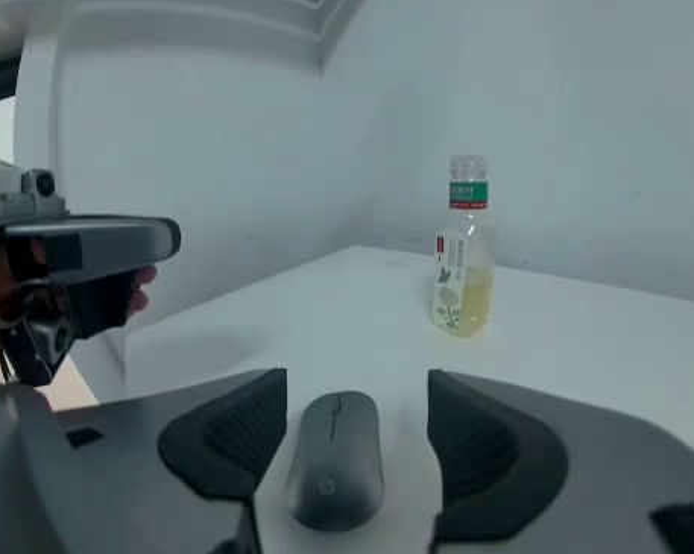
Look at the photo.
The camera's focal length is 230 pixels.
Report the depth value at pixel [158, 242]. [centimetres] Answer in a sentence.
The camera's distance to pixel [158, 242] comes out to 10.9 centimeters.

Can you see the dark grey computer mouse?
yes

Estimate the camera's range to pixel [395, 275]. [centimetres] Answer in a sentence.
Pixel [395, 275] has a depth from the camera of 46.2 centimeters.

